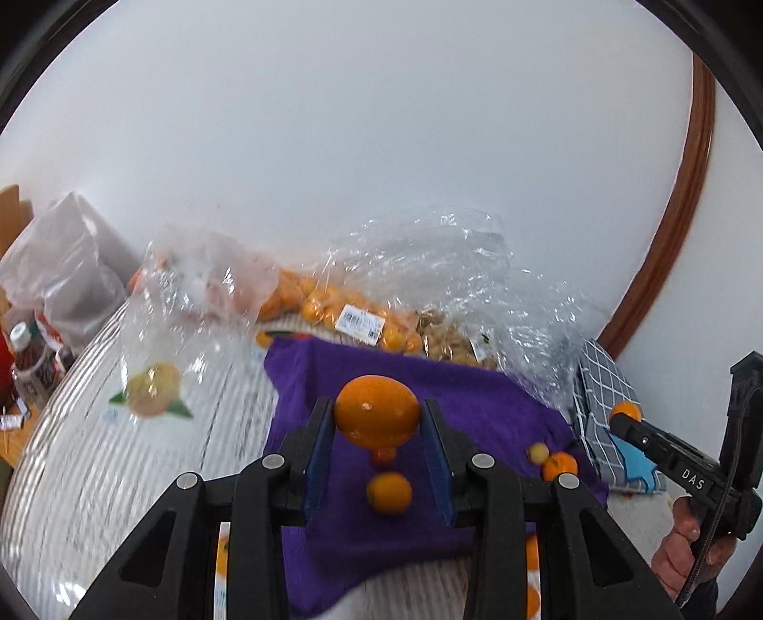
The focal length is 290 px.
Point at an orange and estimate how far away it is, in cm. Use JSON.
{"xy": [377, 414], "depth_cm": 11.0}
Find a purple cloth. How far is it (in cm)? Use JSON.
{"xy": [348, 543], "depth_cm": 14.3}
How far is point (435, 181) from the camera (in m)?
0.374
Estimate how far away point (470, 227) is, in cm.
31.9
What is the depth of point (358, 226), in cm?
39.2
